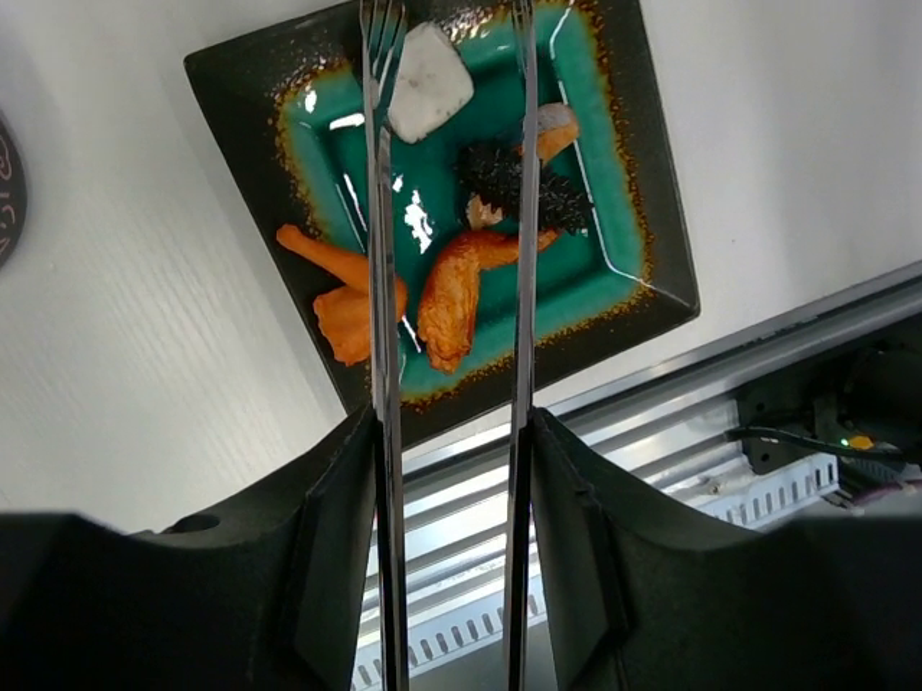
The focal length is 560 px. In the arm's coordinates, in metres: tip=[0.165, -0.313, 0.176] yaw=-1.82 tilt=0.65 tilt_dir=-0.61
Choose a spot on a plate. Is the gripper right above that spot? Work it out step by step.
Plate: at (277, 89)
Spot straight below the gripper: (382, 308)
Offset right in the image ≈ -0.046 m
Offset up in the image ≈ 0.104 m
Image right, in the arm's axes = (cos(yaw), sin(yaw)) = (cos(-1.82), sin(-1.82)) = (-0.247, -0.969)
Image up, in the arm's axes = (-sin(yaw), cos(yaw)) = (0.969, -0.247)
Move = offset right × image right + offset up × image up = -0.046 × (-0.247, -0.969) + 0.104 × (0.969, -0.247) = (0.112, 0.019) m
New position = tip + move = (0.165, -0.313) + (0.112, 0.019) = (0.277, -0.294) m
Length of the move = √(0.112² + 0.019²) = 0.114 m
Lined up (within 0.02 m)? 0.114 ≥ 0.02, so no
